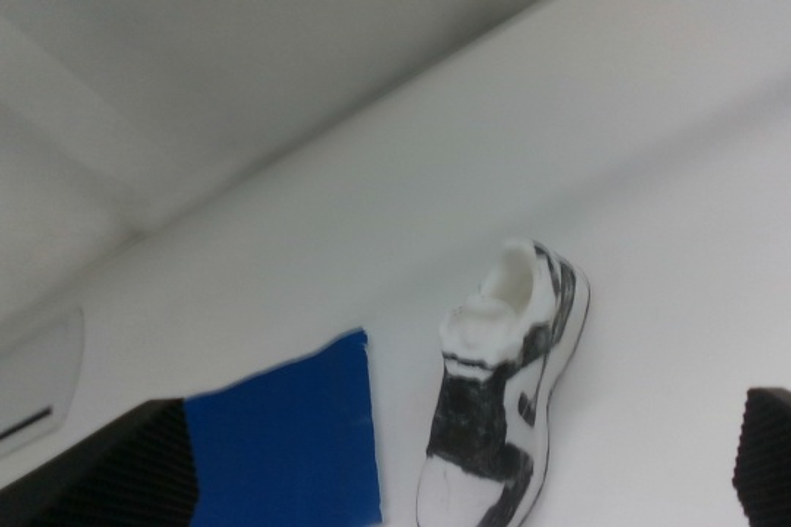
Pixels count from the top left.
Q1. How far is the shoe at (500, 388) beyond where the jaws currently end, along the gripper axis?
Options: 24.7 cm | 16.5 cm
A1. 16.5 cm

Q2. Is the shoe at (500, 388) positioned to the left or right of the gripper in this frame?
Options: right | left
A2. right

